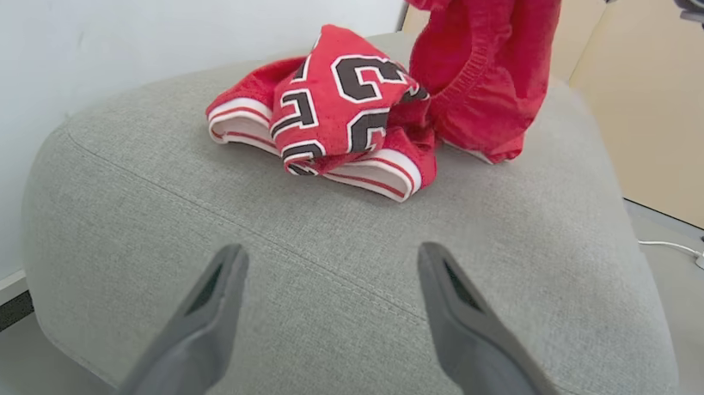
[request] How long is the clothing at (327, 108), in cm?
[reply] ~15.6 cm.
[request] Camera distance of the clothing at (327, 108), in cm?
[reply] ~26.3 cm.
